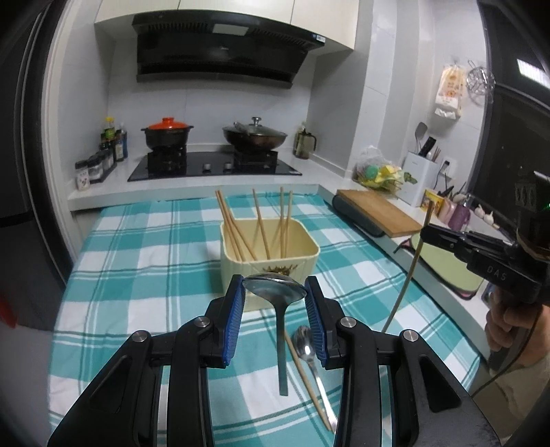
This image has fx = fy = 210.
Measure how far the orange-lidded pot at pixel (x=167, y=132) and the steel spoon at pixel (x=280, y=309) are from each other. 0.876 meters
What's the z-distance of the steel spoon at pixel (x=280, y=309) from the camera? 0.114 meters
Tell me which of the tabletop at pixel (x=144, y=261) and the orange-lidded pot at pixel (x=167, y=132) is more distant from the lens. the orange-lidded pot
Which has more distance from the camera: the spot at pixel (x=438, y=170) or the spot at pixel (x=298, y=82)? the spot at pixel (x=298, y=82)
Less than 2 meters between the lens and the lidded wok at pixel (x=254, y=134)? yes
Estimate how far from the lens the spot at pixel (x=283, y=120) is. 1.227 meters
